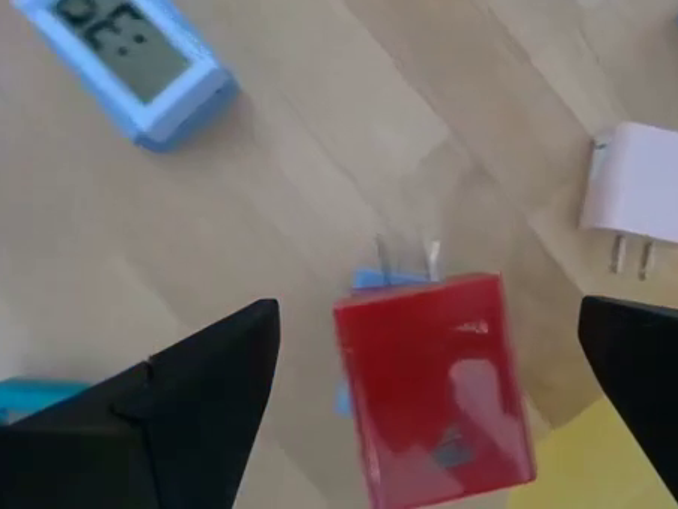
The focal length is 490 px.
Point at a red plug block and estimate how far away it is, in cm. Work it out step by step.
Location: (436, 382)
Opposite edges: (352, 406), (515, 376)
Span in the image = sqrt((515 - 352)**2 + (406 - 376)**2) = 166 px
True span ~ 4.3 cm
Depth = focal length * true span / span in the image = 490 * 4.3 / 166 = 12.7 cm
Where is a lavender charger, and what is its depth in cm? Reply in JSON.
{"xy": [651, 184], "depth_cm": 18.7}
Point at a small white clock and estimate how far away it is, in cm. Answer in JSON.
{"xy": [126, 48], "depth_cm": 16.6}
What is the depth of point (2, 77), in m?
0.201
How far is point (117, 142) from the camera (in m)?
0.203
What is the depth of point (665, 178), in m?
0.187
